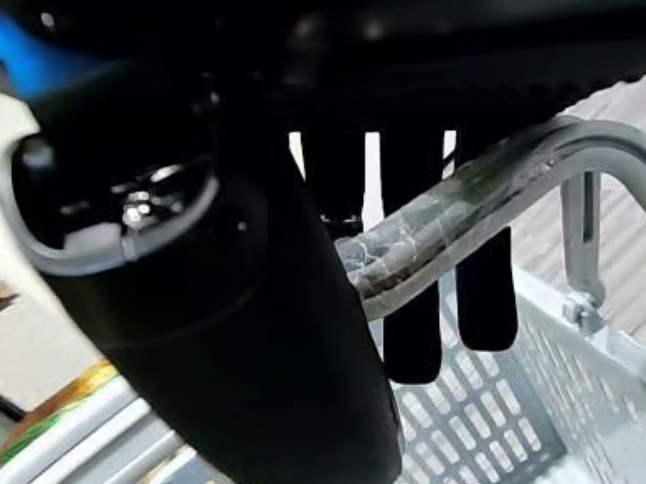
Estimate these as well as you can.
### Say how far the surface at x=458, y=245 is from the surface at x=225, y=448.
53 mm or so.

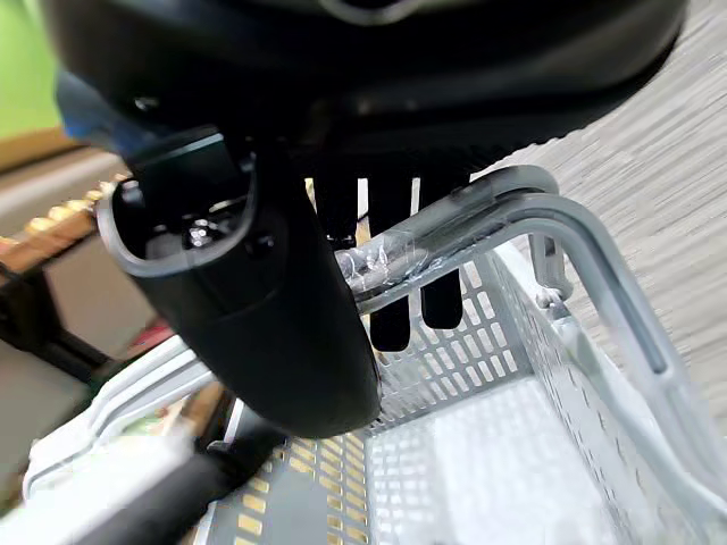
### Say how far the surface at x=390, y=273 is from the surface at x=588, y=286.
50 mm or so.

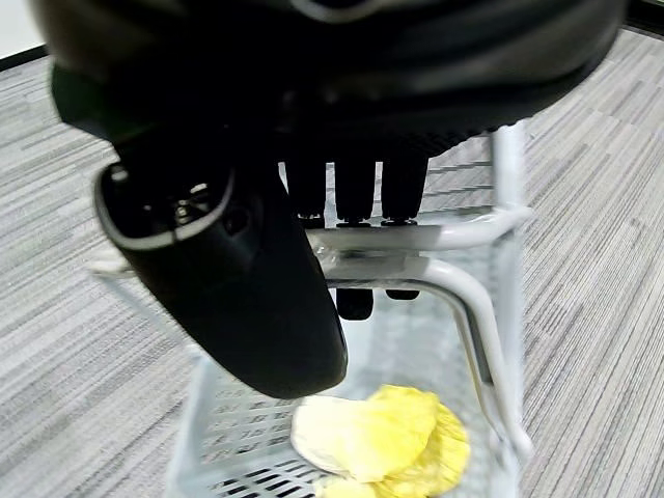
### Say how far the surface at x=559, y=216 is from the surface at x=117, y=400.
1097 mm or so.

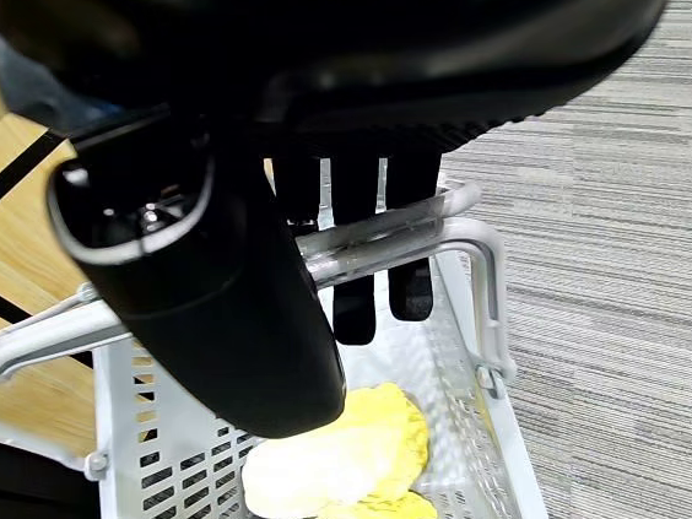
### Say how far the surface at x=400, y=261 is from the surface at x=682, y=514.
623 mm or so.

